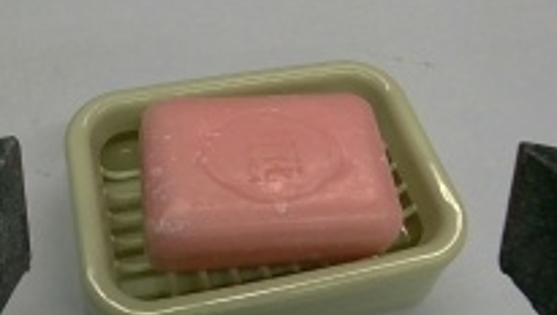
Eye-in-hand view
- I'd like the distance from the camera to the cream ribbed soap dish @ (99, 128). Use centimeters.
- Its depth is about 19.4 cm.
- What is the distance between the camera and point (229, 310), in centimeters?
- I'd estimate 16.8 cm.
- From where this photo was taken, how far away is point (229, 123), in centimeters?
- Depth: 18.3 cm.
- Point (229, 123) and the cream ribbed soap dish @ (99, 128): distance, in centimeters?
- I'd say 4.7 cm.
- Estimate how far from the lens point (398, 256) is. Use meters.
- Somewhere near 0.184 m.
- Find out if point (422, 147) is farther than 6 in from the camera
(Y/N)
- Y
